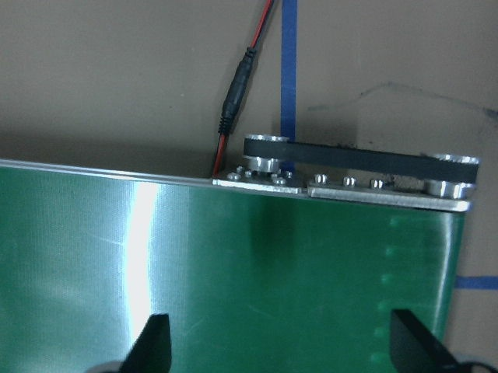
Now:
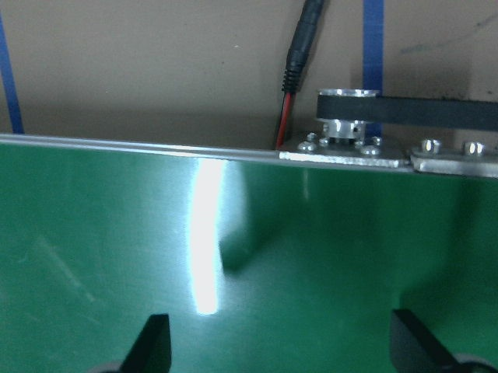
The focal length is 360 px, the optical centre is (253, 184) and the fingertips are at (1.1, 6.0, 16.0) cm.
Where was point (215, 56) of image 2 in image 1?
[164, 101]
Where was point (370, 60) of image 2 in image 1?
[286, 113]
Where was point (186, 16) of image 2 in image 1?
[141, 68]
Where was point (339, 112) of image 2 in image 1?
[260, 151]
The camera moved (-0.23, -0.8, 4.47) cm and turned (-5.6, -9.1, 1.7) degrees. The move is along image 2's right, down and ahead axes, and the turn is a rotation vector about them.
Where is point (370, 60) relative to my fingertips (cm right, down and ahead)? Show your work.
Match in image 1: (286, 113)
Lens distortion: small
Corrected for the turn = (286, 113) rotated by (5.6, 9.1, -1.7) degrees = (344, 71)
Disparity in x = 344 - 370 = -26 px
Pixels from centre = 344 - 253 = 91 px
Depth = (focal length * move right - pixels from centre * move ahead) / disparity = (360 * (-0.23) - 91 * 4.47) / (-26) = (-82.8 - 406.77) / (-26) = -489.57 / (-26) = 18.8 cm
Right of the camera = (x - centre x) * depth / focal length = (370 - 253) * 18.8 / 360 = 6.1 cm
Down from the camera = (y - centre y) * depth / focal length = (60 - 184) * 18.8 / 360 = -6.5 cm
Offset = (right, down, depth) - fingertips = (6.1, -6.5, 18.8) - (1.1, 6.0, 16.0) = (5.0, -12.5, 2.8) cm
Between the fingers? no
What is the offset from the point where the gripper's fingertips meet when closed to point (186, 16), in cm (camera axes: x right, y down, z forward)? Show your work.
Match in image 1: (141, 68)
Lens distortion: small
Corrected for the turn = (141, 68) rotated by (5.6, 9.1, -1.7) degrees = (195, 35)
Disparity in y = 35 - 16 = 19 px
Pixels from centre = 35 - 184 = -149 px
Depth = (focal length * move down - pixels from centre * move ahead) / disparity = (360 * (-0.8) - (-149) * 4.47) / 19 = (-288 - (-666.03)) / 19 = 378.03 / 19 = 19.9 cm
Right of the camera = (x - centre x) * depth / focal length = (186 - 253) * 19.9 / 360 = -3.7 cm
Down from the camera = (y - centre y) * depth / focal length = (16 - 184) * 19.9 / 360 = -9.3 cm
Offset = (right, down, depth) - fingertips = (-3.7, -9.3, 19.9) - (1.1, 6.0, 16.0) = (-4.8, -15.3, 3.9) cm
Between the fingers? no
